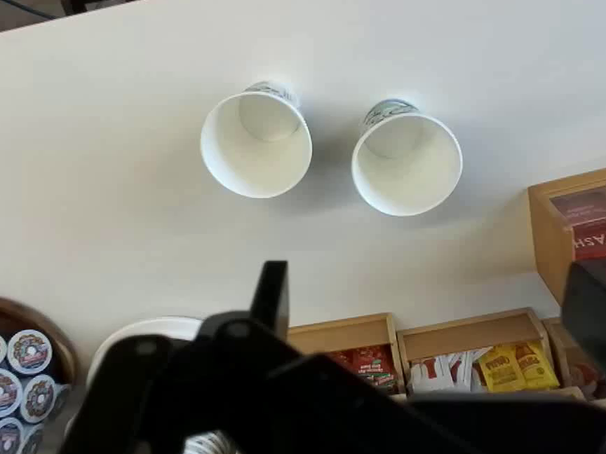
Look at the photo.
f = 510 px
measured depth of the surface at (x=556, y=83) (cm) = 47.8
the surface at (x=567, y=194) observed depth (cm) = 50.7
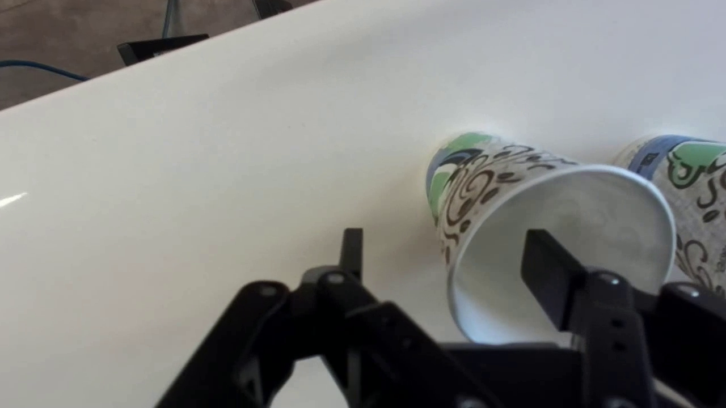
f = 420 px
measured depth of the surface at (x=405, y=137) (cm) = 24.7
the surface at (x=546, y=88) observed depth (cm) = 24.0
